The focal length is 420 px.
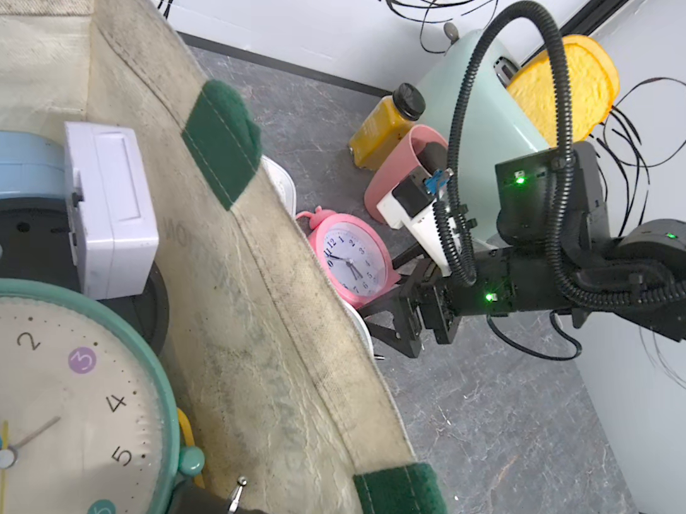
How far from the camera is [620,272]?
0.329 meters

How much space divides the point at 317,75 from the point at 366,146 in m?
0.161

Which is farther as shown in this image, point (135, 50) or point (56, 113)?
point (56, 113)

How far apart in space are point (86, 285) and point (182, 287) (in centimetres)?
5.6

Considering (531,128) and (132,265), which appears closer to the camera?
(132,265)

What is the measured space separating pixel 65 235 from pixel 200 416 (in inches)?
4.81

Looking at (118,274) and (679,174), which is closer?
(118,274)

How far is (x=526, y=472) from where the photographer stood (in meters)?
0.537

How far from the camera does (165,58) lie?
18.1cm

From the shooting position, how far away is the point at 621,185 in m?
0.738

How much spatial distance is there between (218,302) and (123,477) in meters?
0.092

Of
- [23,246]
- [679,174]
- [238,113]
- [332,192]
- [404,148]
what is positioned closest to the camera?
[238,113]

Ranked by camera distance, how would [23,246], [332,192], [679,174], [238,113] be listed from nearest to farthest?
[238,113] → [23,246] → [332,192] → [679,174]

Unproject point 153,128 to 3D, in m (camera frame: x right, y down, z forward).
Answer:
(-0.093, -0.057, 0.205)

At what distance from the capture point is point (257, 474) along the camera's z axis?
213 mm

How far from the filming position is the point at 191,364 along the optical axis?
24.7 cm

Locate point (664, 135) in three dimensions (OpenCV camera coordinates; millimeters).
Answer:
(475, -163, 699)

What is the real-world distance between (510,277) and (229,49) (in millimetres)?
444

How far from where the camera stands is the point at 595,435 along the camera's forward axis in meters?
0.660

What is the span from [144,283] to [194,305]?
0.035m

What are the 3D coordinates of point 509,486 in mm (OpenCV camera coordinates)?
(201, 264, 509)

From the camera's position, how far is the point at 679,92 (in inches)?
27.18

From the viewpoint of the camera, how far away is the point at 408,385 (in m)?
0.486
